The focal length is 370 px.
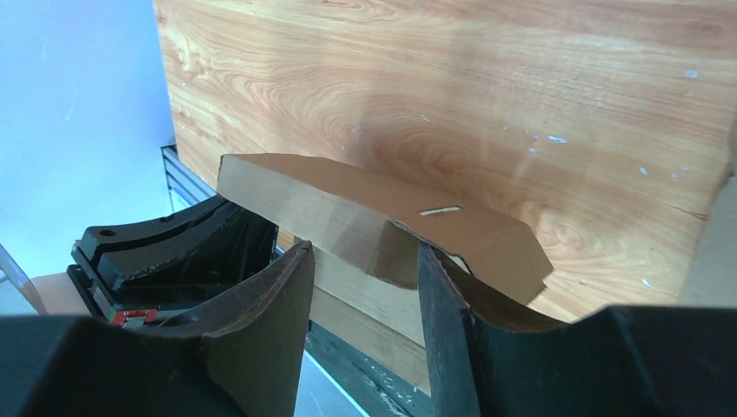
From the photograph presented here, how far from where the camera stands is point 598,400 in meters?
0.037

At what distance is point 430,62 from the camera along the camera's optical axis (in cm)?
21.8

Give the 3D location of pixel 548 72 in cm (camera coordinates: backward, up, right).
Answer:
(-17.5, 6.3, 8.7)

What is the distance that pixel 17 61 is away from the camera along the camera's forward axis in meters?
0.450

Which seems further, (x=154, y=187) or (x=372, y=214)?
(x=154, y=187)

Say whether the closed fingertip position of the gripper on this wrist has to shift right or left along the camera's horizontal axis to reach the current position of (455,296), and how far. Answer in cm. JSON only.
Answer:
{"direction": "right", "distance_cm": 2.7}

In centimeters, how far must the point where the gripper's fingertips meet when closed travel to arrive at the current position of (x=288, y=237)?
27.1

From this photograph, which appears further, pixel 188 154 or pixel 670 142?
pixel 188 154

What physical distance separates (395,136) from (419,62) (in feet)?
0.170

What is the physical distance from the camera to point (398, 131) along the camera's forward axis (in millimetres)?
252

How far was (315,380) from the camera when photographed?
462 mm

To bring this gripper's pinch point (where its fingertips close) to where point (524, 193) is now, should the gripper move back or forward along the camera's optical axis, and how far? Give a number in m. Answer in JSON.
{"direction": "forward", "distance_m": 0.053}

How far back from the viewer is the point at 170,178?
63.8cm

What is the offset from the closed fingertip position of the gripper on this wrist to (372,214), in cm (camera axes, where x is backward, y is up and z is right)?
(-0.1, 1.5, 0.9)

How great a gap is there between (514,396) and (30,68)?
62.9cm

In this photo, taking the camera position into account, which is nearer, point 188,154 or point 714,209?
point 714,209

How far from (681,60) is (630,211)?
64 mm

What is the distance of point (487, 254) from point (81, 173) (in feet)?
2.052

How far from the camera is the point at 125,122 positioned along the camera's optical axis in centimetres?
56.3

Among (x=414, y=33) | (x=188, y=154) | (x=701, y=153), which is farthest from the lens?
(x=188, y=154)

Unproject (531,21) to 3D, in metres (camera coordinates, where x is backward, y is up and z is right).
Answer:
(-0.174, 0.087, 0.078)

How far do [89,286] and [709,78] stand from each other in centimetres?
29.0

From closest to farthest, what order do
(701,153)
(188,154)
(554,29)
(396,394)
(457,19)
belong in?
(701,153)
(554,29)
(457,19)
(396,394)
(188,154)

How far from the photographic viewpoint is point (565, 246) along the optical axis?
19.5cm

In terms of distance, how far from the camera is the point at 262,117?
370 mm

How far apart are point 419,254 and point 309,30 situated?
0.219 m

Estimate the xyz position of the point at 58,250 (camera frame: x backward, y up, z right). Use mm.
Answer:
(-575, -69, -477)
